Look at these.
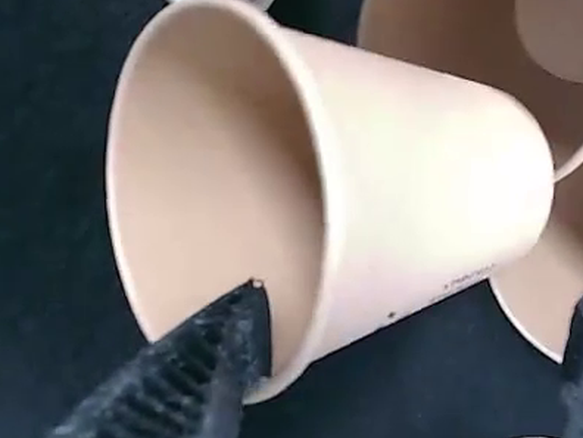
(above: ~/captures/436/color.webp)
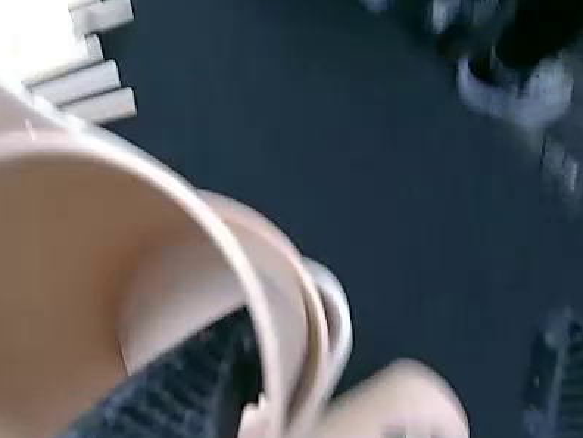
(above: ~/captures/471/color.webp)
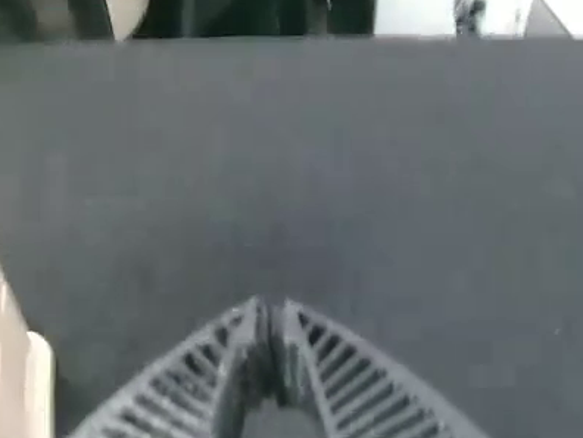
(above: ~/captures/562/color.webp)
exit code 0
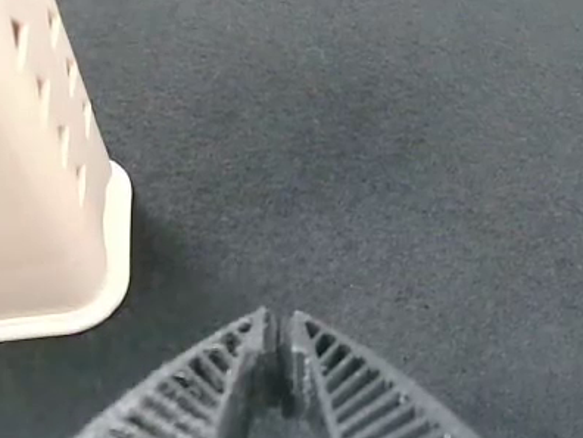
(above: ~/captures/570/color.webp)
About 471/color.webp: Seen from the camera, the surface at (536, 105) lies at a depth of 126.0 centimeters.
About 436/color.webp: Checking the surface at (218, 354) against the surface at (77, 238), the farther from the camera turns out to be the surface at (77, 238).
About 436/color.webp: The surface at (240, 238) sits 15.4 centimeters from the camera.
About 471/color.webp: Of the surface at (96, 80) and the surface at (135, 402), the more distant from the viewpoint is the surface at (96, 80).
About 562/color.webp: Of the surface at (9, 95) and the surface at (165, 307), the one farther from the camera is the surface at (9, 95).
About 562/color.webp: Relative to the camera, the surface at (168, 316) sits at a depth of 26.6 centimeters.
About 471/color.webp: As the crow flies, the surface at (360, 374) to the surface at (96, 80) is 21.1 centimeters.
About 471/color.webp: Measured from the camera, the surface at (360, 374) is 35.0 centimeters away.
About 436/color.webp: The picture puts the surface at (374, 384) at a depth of 19.2 centimeters.
